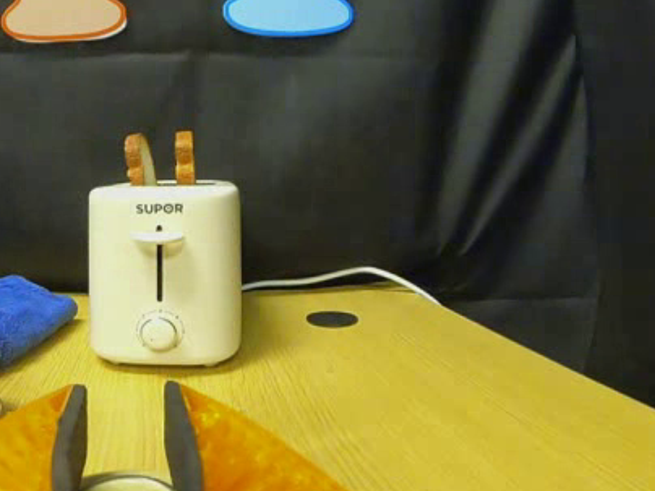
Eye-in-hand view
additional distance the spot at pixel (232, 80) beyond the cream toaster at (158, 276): 20 centimeters
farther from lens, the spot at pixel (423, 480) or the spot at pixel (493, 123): The spot at pixel (493, 123)
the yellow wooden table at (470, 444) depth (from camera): 30 centimeters
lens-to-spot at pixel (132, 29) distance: 53 centimeters
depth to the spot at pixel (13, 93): 50 centimeters
